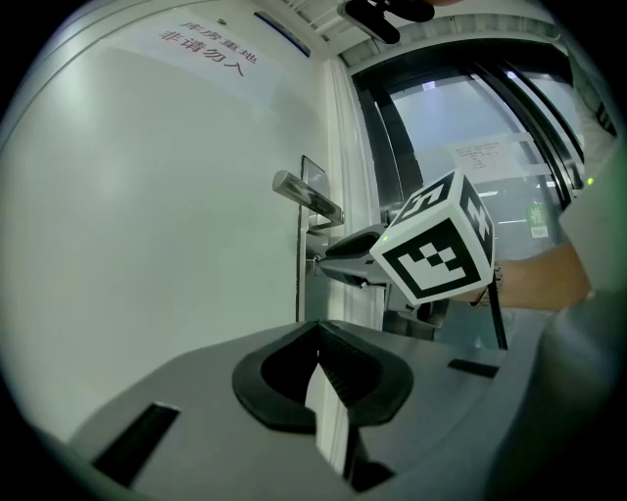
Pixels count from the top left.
Q: Of pixel column 225, row 318 and pixel column 417, row 250, which is a longer way from the camera?
a. pixel column 417, row 250
b. pixel column 225, row 318
A: b
Q: When you look at this picture and think about how far things are from the camera, which would you say is nearer, pixel column 378, row 155 or pixel column 373, row 320?
a. pixel column 373, row 320
b. pixel column 378, row 155
A: a
Q: What distance separates pixel column 355, row 296 from the camera?
a. 28.8 cm
b. 46.8 cm
A: a
Q: checking depth order, pixel column 329, row 165 or pixel column 240, row 167 nearer the camera?
a. pixel column 329, row 165
b. pixel column 240, row 167
A: b
